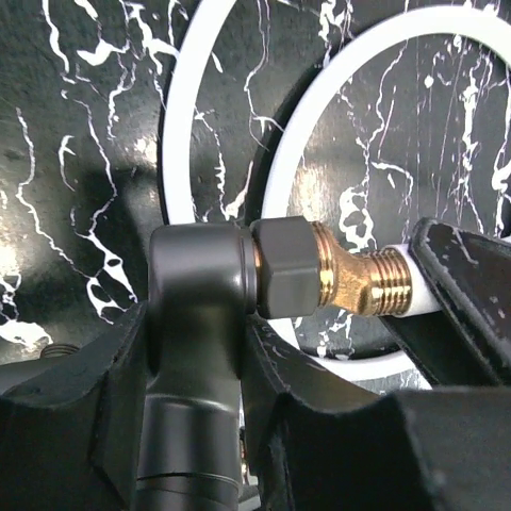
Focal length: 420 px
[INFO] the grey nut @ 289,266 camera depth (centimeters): 10
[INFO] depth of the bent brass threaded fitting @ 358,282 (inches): 4
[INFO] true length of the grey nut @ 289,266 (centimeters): 3
